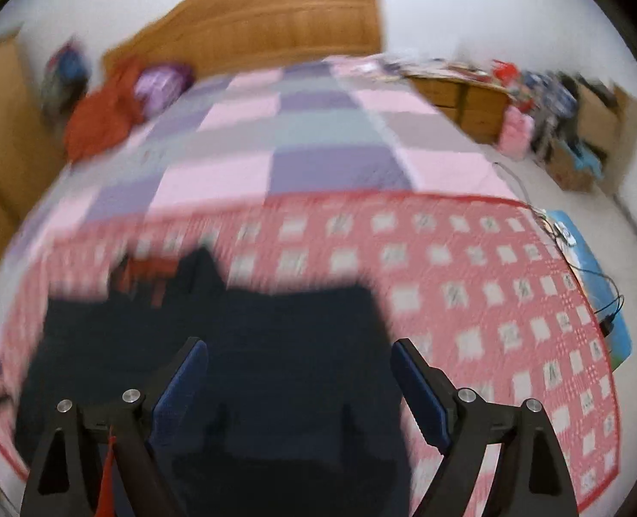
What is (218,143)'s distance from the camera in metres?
0.742

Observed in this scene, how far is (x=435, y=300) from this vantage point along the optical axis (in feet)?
1.169

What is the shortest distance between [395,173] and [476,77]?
5.400 feet

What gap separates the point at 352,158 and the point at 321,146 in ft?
0.326

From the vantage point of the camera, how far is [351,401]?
0.263 m

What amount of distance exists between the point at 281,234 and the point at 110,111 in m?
1.289

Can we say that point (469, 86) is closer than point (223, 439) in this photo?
No

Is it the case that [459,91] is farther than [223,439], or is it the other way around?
[459,91]

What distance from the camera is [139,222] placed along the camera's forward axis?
0.522 metres

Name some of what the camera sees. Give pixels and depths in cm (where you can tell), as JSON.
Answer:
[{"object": "wooden headboard", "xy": [265, 25]}, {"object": "low wooden cabinet", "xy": [459, 96], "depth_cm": 136.8}]

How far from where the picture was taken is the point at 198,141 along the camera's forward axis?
776 millimetres

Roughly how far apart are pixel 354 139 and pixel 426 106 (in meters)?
0.538

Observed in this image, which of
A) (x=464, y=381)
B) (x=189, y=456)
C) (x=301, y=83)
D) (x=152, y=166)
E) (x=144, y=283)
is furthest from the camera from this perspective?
(x=301, y=83)

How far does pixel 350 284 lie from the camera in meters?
0.380

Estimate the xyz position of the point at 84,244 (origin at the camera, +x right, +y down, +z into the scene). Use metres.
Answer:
(-0.617, -0.044, 0.491)

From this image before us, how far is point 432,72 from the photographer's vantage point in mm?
1277

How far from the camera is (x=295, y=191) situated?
0.541m

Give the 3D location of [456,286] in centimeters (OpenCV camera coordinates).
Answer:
(21.7, 4.2, 36.9)
